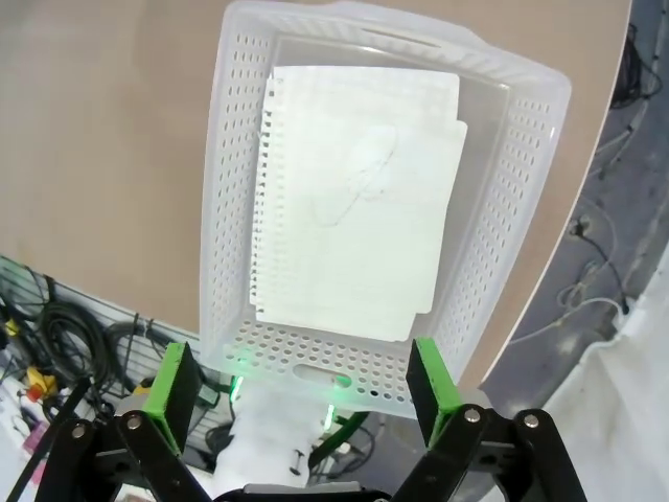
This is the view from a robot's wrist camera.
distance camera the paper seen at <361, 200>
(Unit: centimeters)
30.7 cm.

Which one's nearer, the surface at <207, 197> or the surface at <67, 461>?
The surface at <67, 461>.

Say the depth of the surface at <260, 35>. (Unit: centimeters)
23.2 cm.

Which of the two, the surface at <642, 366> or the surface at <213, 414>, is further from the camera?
The surface at <642, 366>.

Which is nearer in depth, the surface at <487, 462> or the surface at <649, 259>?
The surface at <487, 462>.

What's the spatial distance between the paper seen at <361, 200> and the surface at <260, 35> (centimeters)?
15.2 cm.

